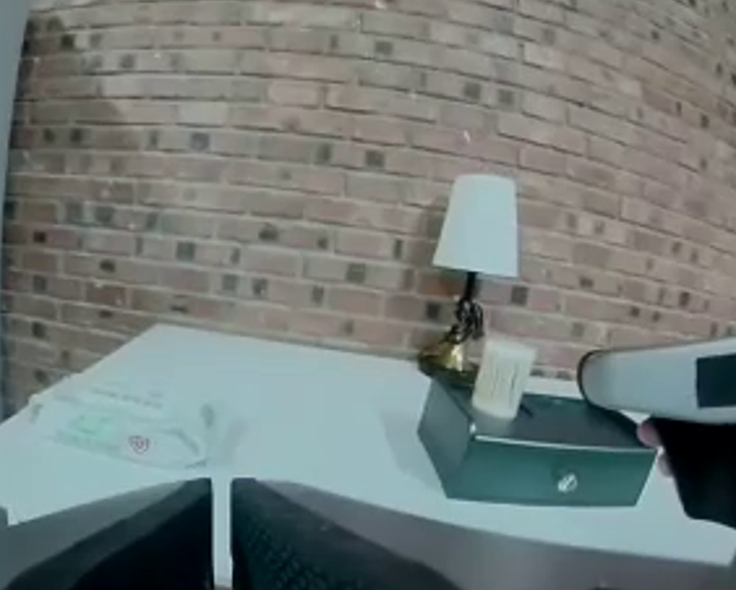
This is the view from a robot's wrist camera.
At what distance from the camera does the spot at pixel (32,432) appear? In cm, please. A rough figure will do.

About 29 cm.

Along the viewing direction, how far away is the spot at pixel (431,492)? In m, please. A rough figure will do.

About 0.41 m.

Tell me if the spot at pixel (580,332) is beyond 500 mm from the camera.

Yes.

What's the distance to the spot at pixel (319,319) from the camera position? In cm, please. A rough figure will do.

About 87 cm.

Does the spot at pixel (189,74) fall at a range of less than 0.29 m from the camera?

No.

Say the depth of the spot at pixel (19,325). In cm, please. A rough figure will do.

About 72 cm.

